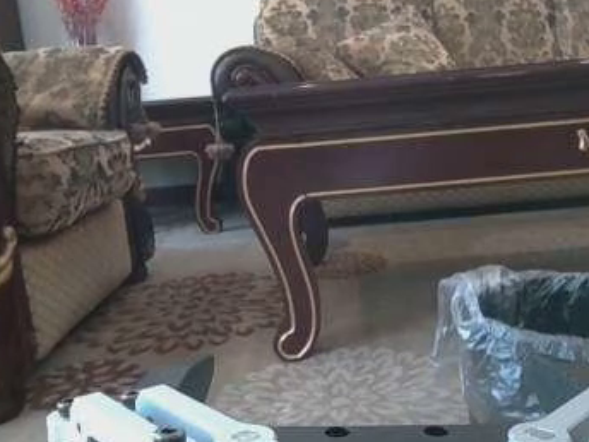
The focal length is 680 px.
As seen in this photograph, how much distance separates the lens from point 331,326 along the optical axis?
1.446 m

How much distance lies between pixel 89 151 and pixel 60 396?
510 millimetres

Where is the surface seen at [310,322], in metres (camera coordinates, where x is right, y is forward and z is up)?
(0.032, 1.279, -0.192)

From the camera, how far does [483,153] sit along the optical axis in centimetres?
119.4

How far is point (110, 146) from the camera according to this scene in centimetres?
156.8

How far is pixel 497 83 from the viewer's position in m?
1.135

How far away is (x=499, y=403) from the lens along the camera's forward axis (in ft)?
2.026

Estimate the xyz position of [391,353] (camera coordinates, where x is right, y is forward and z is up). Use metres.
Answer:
(0.183, 1.265, -0.249)

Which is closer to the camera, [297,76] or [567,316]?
[567,316]

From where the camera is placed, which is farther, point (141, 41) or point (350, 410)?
point (141, 41)

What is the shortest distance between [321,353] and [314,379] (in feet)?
0.354

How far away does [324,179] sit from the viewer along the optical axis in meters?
1.220

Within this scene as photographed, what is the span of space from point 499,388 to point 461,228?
1653mm

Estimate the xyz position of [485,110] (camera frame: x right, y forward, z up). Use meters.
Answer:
(0.338, 1.175, 0.196)

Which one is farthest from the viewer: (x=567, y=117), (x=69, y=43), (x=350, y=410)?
(x=69, y=43)

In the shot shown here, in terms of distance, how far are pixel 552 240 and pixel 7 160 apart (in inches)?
57.87

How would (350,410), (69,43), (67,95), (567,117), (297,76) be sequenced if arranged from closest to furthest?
(350,410) < (567,117) < (67,95) < (297,76) < (69,43)

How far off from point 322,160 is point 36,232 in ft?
1.803

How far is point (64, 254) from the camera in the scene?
4.711 ft

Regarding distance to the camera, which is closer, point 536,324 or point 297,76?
point 536,324

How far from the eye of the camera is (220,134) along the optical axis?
97.09 inches

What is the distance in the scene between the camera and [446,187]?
3.916 feet

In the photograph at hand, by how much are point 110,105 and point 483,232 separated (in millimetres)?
1202
